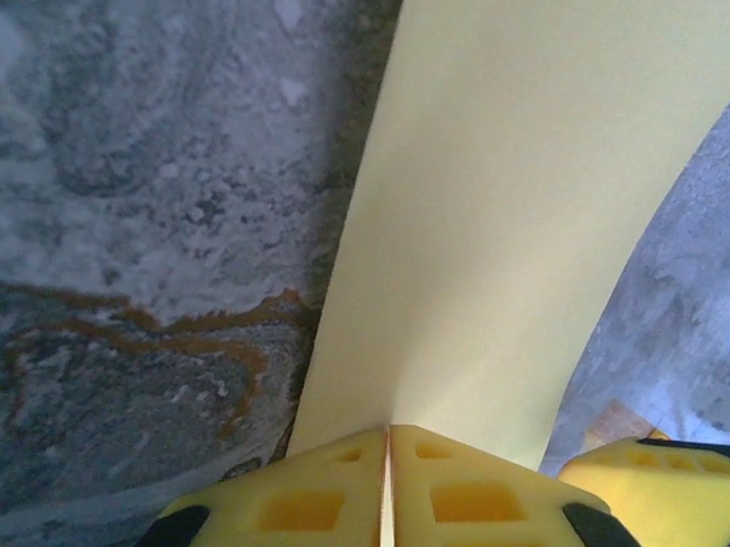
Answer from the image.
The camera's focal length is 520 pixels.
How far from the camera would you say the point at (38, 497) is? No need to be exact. Depth: 5 centimeters.
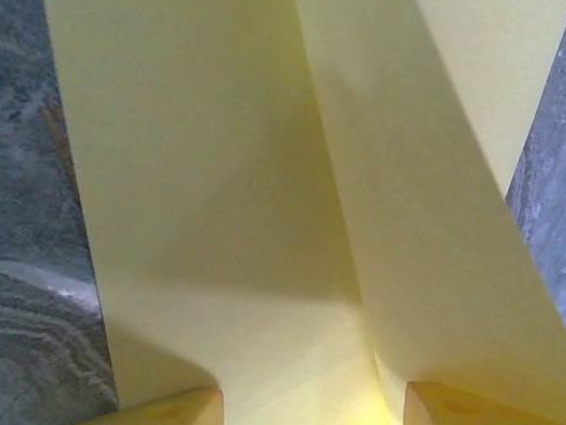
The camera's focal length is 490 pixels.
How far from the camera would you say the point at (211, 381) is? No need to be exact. Depth: 9 centimeters.
